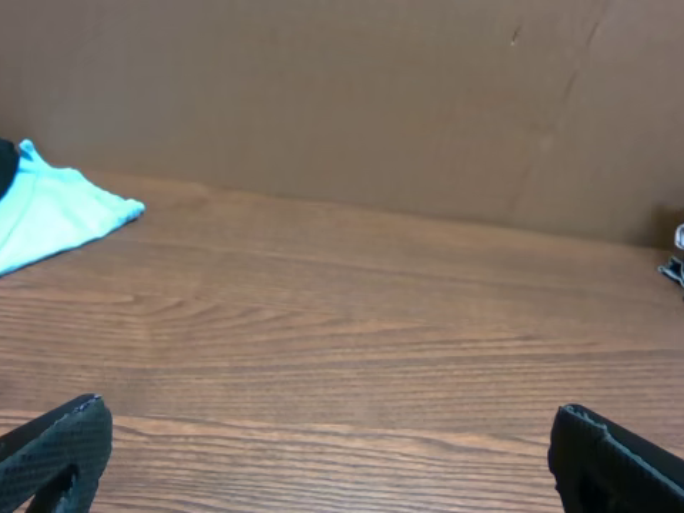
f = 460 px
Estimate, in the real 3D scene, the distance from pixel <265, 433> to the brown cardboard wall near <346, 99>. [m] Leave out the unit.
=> 0.403
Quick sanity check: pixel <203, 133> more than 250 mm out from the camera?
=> Yes
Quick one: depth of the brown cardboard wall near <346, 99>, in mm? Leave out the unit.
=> 553
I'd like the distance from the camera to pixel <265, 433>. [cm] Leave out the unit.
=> 28.6
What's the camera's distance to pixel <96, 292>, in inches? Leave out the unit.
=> 14.4
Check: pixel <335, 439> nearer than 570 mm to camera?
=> Yes
